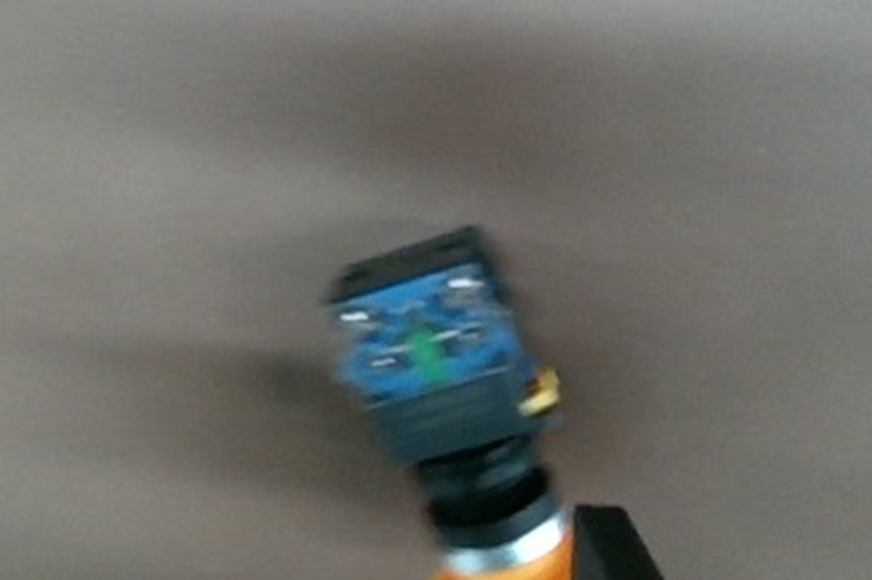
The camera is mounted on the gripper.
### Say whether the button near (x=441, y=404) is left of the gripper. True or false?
false

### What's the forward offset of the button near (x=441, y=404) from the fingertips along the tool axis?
51mm

